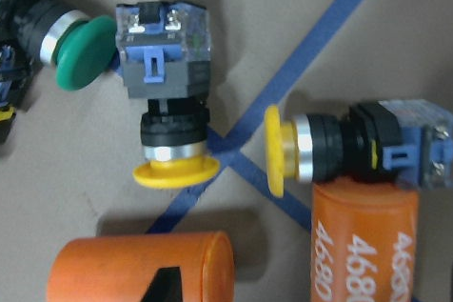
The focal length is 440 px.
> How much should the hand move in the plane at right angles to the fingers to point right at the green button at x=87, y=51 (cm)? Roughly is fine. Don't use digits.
ten centimetres left; eight centimetres up
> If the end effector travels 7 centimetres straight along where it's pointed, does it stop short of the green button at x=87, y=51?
no
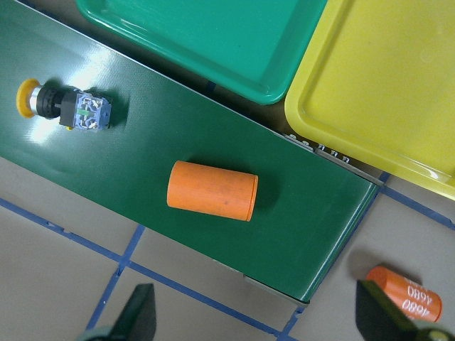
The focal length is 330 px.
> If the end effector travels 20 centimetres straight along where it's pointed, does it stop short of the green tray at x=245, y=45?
yes
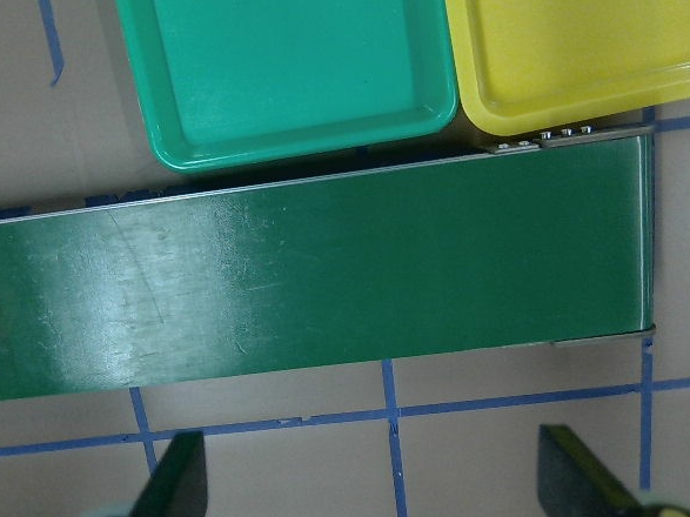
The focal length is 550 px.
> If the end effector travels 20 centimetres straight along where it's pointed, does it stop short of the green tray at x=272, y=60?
yes
